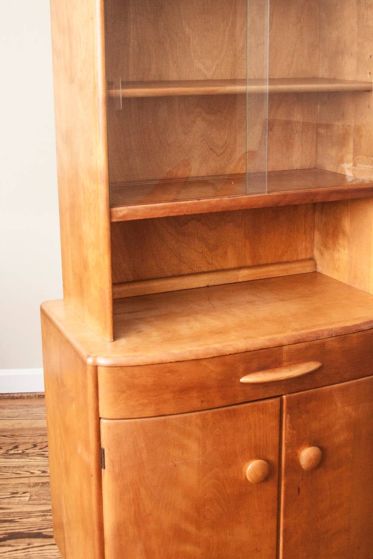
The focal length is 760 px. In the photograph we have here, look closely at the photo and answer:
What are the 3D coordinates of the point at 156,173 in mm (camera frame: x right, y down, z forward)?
(-73, -256, 1836)

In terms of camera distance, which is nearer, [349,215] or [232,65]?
[232,65]

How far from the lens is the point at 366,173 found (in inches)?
80.9

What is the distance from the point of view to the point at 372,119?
2.00m

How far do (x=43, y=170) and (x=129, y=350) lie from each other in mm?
1611

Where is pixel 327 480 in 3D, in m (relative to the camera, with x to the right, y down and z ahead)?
(0.36, 0.51, 1.94)

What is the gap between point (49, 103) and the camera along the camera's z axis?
3.08 meters

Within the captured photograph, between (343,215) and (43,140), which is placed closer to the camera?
(343,215)

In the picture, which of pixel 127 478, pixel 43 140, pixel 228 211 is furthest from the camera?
pixel 43 140

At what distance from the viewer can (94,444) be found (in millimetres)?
1726

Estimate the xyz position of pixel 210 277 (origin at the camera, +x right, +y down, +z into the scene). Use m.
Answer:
(0.07, 0.00, 2.22)

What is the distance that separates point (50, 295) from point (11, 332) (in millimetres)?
240

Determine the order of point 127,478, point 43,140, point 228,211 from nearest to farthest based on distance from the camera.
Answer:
1. point 127,478
2. point 228,211
3. point 43,140

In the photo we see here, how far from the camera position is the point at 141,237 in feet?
6.91

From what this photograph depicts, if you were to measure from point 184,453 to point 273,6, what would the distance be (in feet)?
3.56

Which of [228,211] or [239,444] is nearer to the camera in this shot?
[239,444]

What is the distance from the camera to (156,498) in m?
1.77

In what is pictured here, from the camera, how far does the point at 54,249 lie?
3.23 metres

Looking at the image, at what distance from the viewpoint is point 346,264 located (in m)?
2.23

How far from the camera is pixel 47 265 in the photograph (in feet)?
10.7

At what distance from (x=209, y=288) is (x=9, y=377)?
1483 mm

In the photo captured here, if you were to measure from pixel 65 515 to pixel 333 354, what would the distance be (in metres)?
0.84

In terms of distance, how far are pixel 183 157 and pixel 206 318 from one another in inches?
16.1
